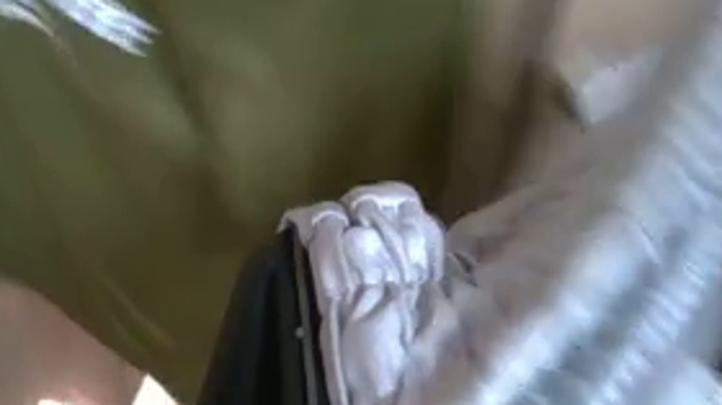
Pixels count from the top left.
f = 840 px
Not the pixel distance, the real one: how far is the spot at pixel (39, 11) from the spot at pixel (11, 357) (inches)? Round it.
20 in
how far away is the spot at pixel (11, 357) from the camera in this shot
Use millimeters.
869 mm
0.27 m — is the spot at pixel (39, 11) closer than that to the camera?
No
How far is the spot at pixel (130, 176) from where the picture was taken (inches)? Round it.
21 in
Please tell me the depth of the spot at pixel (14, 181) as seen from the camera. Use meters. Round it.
0.61 m
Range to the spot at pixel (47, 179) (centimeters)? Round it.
58 cm
